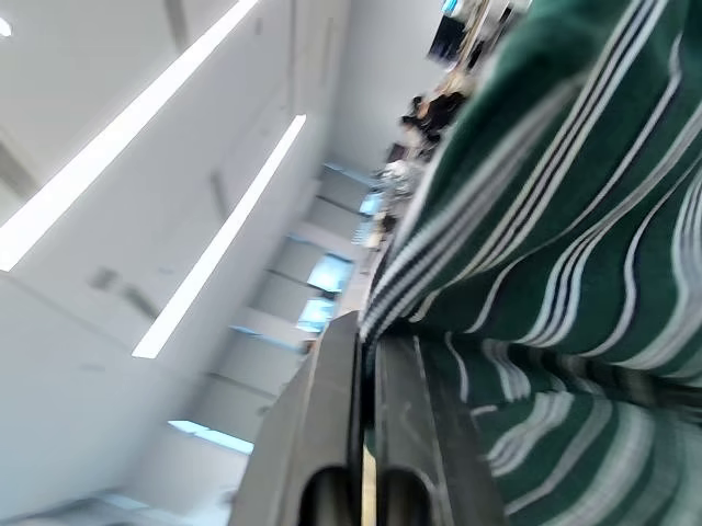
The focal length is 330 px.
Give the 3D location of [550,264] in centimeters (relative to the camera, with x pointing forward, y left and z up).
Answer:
(9.2, -5.3, 0.6)

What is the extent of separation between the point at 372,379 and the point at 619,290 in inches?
3.19

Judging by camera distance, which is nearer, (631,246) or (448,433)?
(448,433)

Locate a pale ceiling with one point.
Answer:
(99, 330)

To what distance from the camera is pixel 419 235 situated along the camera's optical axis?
73 millimetres

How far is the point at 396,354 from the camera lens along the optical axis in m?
0.071

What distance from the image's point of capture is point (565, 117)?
69mm

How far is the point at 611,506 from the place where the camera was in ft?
0.344

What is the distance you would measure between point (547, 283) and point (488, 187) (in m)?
0.041

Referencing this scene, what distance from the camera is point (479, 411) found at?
10.6 cm

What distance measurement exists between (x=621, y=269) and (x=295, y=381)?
97mm

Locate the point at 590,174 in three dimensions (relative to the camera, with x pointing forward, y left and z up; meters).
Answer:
(0.076, -0.053, 0.025)

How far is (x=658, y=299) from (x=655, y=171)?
4.1cm

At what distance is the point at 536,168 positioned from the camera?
72 millimetres

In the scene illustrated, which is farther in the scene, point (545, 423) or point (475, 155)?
point (545, 423)

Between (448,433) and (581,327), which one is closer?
(448,433)

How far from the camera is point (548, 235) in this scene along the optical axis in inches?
3.24

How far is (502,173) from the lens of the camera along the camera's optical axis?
7.0 cm
